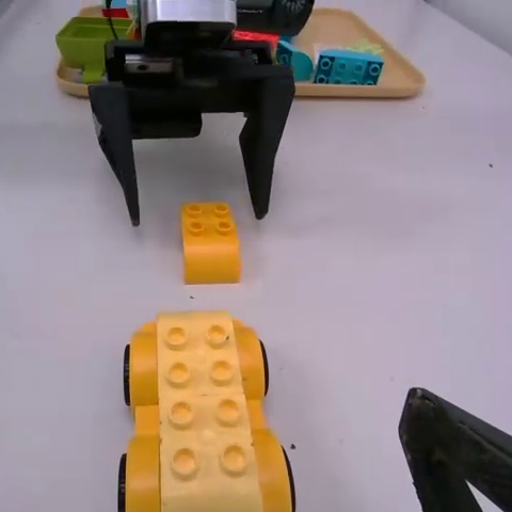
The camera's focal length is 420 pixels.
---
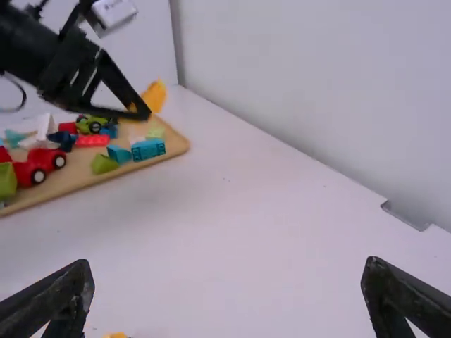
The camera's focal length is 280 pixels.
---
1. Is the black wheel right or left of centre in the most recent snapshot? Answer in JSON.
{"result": "left"}
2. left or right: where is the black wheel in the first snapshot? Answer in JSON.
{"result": "left"}
